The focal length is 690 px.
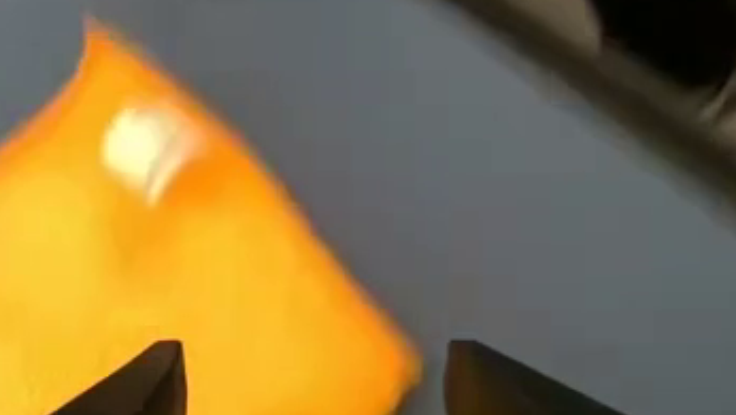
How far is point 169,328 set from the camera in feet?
0.631

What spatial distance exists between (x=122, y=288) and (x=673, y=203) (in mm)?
153

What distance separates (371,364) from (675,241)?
0.080 meters

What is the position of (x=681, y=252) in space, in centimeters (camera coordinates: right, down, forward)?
(7.5, 1.1, 18.2)

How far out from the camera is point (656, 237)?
7.25 inches

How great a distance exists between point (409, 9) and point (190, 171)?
89 mm

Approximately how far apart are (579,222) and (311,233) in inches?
2.81

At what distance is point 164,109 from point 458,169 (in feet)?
0.329

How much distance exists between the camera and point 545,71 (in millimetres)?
213

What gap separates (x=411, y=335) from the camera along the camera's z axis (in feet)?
0.601

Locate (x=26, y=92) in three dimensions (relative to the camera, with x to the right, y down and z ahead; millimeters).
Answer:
(-131, -45, 250)

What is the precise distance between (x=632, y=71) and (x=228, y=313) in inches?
5.17

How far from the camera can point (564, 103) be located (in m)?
0.207

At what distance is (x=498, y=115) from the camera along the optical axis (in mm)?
209

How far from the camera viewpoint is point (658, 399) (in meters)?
0.168

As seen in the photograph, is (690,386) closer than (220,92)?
Yes

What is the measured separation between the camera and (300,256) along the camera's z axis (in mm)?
198

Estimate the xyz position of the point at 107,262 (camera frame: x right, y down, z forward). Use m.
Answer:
(-0.082, 0.017, 0.206)

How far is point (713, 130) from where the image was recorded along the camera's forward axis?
0.638 ft
